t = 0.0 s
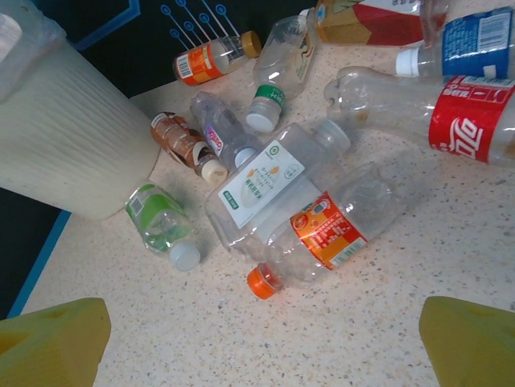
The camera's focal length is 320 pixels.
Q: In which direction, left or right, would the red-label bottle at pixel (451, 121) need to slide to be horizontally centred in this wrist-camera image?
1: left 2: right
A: 1
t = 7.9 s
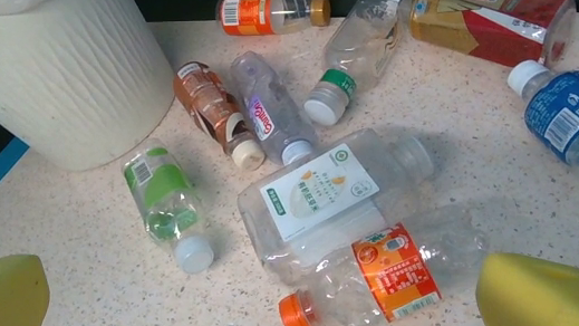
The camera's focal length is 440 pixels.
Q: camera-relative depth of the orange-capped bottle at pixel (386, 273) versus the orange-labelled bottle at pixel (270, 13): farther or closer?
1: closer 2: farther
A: 1
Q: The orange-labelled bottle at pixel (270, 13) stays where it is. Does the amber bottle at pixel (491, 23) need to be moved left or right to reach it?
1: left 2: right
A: 1
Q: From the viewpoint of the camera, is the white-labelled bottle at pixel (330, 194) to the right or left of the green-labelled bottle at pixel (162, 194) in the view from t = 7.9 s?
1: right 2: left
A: 1
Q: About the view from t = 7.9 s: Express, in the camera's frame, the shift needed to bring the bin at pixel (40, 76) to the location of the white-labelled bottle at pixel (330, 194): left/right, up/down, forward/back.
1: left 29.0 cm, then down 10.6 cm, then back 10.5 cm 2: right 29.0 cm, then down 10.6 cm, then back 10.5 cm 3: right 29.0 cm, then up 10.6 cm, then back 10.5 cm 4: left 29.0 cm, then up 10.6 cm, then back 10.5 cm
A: 2
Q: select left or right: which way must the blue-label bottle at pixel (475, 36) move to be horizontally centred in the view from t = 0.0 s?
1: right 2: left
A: 2
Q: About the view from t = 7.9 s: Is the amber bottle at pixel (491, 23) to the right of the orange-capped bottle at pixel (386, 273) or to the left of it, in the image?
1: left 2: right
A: 2
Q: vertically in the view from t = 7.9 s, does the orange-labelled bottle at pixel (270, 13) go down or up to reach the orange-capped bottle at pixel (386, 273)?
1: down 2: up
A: 1
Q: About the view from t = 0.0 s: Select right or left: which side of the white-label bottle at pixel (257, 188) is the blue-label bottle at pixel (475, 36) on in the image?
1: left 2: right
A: 2
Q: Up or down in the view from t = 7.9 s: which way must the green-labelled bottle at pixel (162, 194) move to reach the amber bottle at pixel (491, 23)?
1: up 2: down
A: 1
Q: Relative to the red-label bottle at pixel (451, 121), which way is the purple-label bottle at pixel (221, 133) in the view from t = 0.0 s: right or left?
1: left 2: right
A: 1
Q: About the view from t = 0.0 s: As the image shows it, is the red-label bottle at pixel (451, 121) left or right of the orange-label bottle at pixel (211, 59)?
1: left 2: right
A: 2
